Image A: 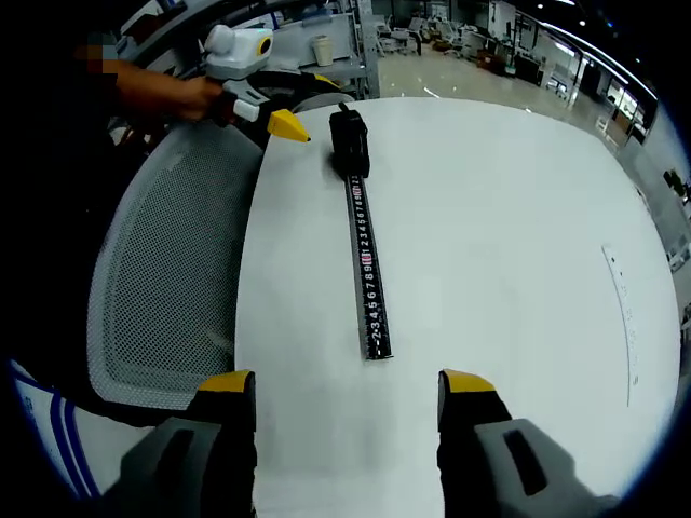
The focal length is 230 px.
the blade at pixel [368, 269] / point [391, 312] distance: 2.0 in
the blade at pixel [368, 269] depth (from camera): 9.2 in
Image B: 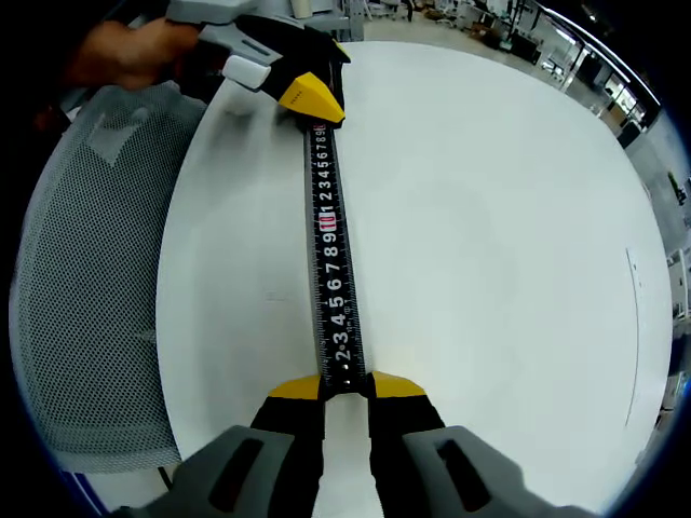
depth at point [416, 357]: 5.0 in
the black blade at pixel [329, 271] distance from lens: 5.0 in
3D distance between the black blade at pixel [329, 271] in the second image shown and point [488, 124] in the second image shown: 9.5 in
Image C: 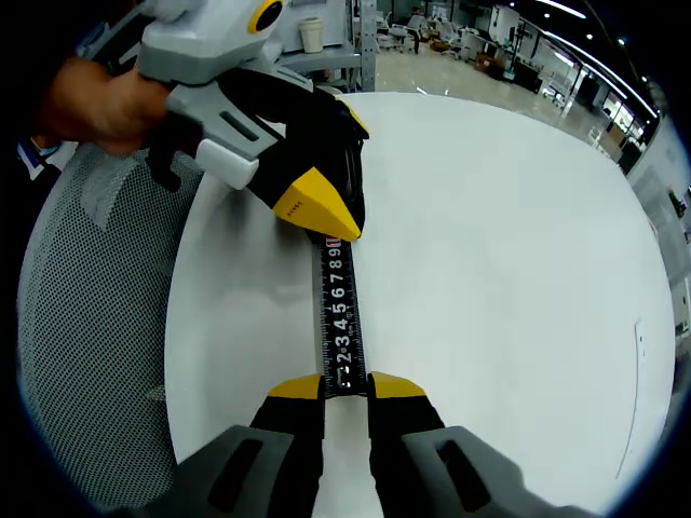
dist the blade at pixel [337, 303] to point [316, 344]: 1.3 in
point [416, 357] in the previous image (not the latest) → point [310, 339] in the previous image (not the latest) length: 2.6 in
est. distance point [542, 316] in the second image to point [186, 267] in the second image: 11.3 in
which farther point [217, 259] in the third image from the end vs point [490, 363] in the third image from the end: point [217, 259] in the third image from the end
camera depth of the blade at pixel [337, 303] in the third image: 5.3 in
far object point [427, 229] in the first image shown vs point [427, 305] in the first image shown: point [427, 229] in the first image shown
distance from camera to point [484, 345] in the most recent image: 5.3 in
